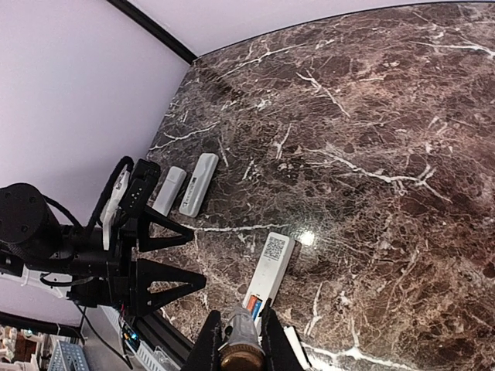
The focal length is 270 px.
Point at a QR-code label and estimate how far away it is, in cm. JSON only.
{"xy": [275, 245], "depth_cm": 34.8}
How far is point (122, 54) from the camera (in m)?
0.705
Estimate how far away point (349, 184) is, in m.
0.335
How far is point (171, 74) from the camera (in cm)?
83.6
